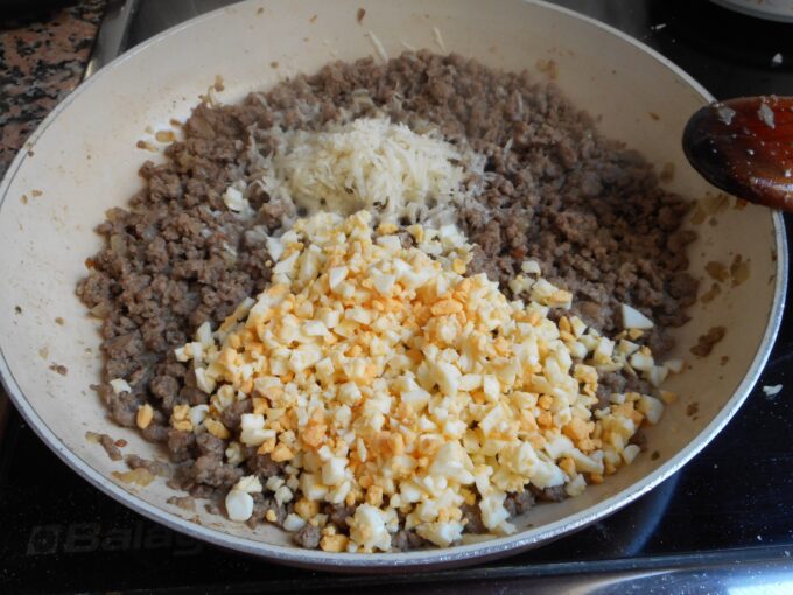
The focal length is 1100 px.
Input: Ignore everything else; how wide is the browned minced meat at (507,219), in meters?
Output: Around 0.213 m, I'd say.
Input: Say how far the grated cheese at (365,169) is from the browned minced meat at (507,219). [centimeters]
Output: Approximately 5.5 cm.
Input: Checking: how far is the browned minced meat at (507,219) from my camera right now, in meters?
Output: 0.399 m from the camera.
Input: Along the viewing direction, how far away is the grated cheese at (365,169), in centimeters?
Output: Around 40.2 cm.
